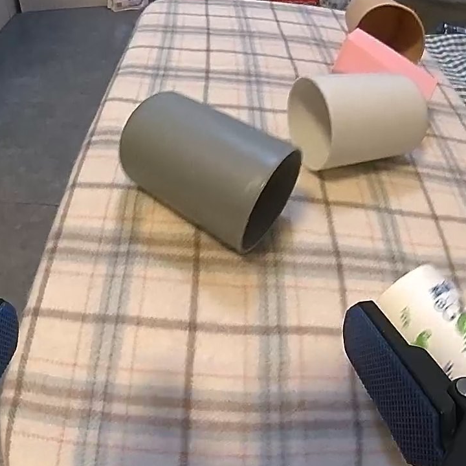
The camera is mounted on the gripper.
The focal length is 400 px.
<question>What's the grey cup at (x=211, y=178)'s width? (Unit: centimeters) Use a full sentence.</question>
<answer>The grey cup at (x=211, y=178) measures 7 centimeters across.</answer>
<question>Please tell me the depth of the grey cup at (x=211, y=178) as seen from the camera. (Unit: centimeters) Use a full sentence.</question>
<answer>Along the camera's viewing axis, the grey cup at (x=211, y=178) is 22 centimeters out.</answer>
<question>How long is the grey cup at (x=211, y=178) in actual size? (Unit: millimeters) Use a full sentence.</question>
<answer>The estimated length of the grey cup at (x=211, y=178) is 120 millimeters.</answer>
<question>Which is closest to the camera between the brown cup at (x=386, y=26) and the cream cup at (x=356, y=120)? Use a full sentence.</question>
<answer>The nearer to the camera, of the brown cup at (x=386, y=26) and the cream cup at (x=356, y=120), is the cream cup.</answer>
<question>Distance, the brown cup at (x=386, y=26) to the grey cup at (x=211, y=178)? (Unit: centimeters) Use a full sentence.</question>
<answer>The vector from the brown cup at (x=386, y=26) to the grey cup at (x=211, y=178) has a length of 36 centimeters.</answer>
